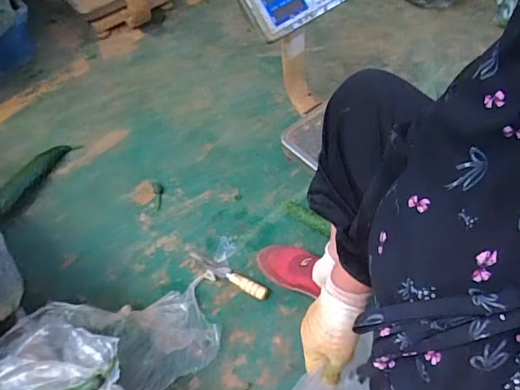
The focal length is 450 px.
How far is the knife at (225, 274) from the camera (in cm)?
91.8
